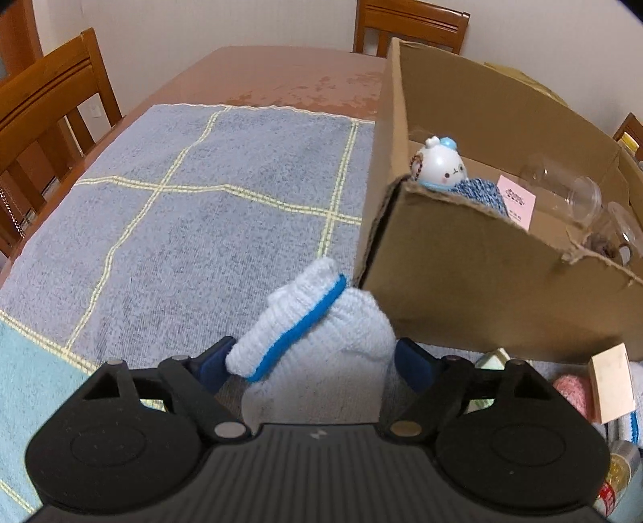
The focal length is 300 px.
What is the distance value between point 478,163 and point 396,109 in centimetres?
22.5

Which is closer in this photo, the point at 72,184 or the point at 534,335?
the point at 534,335

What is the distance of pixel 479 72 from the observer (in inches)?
7.61

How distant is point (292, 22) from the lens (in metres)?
0.80

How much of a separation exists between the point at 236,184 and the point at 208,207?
0.03m

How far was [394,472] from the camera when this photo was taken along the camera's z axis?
0.151 ft

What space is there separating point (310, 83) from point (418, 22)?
29.10 inches

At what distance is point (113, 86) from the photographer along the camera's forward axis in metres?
1.03

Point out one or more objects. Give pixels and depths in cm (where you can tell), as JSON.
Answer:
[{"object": "pink card", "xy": [519, 203], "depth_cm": 19.8}, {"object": "cardboard box", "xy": [482, 290], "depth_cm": 10.2}, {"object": "white round toy", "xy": [440, 165], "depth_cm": 18.8}, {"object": "checked cloth", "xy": [181, 193], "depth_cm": 21.3}, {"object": "blue band", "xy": [297, 330]}]

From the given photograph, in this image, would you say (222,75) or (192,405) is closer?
(192,405)

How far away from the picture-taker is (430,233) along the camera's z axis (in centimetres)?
8.8

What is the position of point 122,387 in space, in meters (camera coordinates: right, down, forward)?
(-0.059, 0.035, 0.070)

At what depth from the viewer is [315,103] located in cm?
31.6

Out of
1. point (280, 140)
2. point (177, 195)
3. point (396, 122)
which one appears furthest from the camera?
point (280, 140)

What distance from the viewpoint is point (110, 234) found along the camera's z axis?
0.615 ft

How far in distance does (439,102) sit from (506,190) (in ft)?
0.33

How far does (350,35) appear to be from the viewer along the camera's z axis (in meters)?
0.83

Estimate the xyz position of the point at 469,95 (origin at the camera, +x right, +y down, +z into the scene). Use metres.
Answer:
(0.138, -0.159, 0.214)
